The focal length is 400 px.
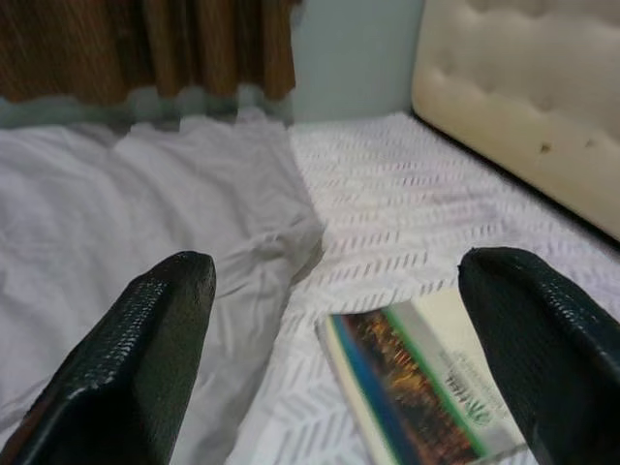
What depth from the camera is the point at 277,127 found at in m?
0.978

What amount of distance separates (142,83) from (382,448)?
2.890 feet

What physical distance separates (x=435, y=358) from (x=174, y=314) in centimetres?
43.8

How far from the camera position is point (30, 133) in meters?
0.876

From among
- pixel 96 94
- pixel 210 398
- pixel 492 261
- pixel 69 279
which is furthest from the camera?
pixel 96 94

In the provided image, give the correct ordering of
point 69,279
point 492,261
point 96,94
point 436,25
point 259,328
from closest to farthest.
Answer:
point 492,261, point 259,328, point 69,279, point 96,94, point 436,25

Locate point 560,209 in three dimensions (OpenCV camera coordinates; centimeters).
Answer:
(46.0, -4.4, 73.7)

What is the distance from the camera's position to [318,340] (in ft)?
1.560

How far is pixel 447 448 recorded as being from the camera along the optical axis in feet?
1.236

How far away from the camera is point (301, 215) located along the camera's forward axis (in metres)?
0.671

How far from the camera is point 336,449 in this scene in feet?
1.224

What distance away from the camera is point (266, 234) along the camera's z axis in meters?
0.530

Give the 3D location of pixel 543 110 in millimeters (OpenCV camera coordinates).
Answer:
(414, -221, 710)

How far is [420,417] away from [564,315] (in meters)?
0.380

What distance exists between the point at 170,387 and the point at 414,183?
792 mm

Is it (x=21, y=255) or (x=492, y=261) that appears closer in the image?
(x=492, y=261)

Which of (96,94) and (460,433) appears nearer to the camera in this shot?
(460,433)

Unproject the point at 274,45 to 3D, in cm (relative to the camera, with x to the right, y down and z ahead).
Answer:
(-8.7, -41.4, 86.6)

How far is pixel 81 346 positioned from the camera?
2.49 inches

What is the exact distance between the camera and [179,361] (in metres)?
0.078

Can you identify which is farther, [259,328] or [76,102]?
[76,102]

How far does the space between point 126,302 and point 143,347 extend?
0.012 m

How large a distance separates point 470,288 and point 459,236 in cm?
59.5
